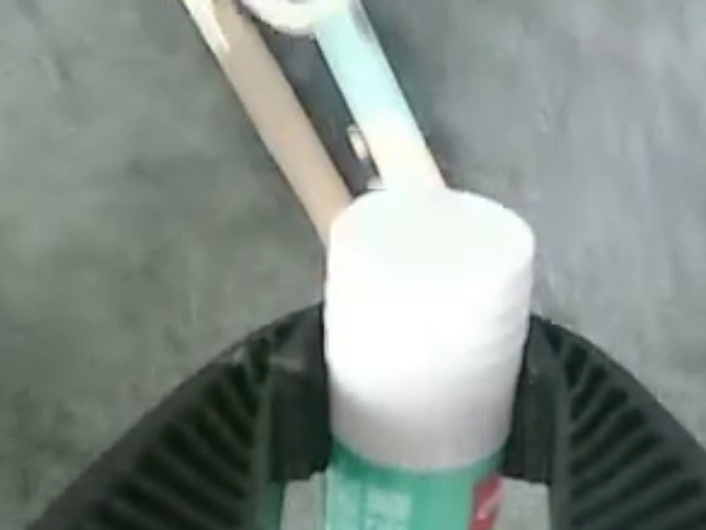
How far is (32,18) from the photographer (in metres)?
0.266

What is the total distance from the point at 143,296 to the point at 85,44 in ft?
0.201

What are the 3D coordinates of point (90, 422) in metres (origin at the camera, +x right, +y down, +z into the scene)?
(-0.062, 0.037, 0.276)

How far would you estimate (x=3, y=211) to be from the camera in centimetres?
27.4

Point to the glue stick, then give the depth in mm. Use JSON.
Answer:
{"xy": [424, 294], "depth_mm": 112}

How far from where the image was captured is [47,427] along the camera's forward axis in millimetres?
278

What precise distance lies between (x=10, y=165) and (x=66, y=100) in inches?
0.82

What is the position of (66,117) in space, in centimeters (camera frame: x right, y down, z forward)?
(-6.8, -3.5, 26.8)

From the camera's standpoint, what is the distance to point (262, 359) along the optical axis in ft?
0.409

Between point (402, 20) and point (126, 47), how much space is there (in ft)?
0.216

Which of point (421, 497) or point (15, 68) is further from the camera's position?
point (15, 68)

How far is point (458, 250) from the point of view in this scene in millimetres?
116

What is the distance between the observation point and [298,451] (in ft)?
0.400

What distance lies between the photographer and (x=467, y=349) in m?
0.114

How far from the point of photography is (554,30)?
24.3 centimetres

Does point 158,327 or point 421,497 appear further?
point 158,327

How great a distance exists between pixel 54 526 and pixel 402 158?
16.3 cm
